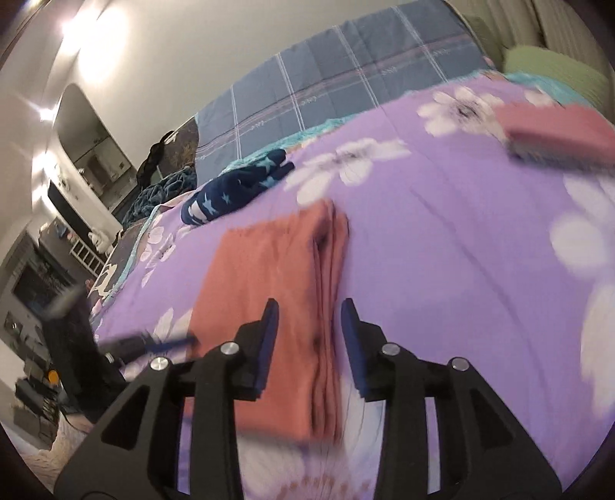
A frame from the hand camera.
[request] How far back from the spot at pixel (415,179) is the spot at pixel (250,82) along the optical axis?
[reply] 68.4 cm
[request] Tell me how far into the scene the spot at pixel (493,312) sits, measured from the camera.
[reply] 11.6 cm
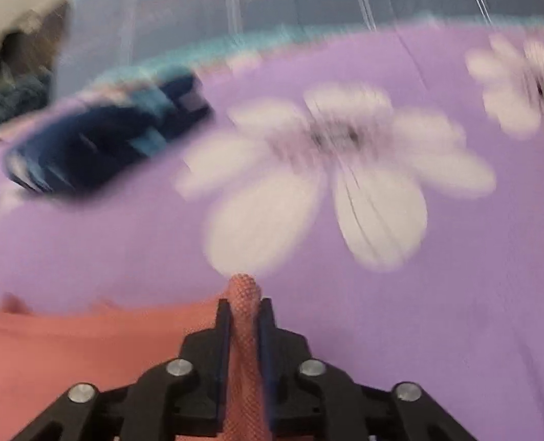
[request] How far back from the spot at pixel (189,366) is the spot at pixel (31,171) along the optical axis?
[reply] 23.5 cm
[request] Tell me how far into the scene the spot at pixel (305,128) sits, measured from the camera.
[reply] 27.0 cm
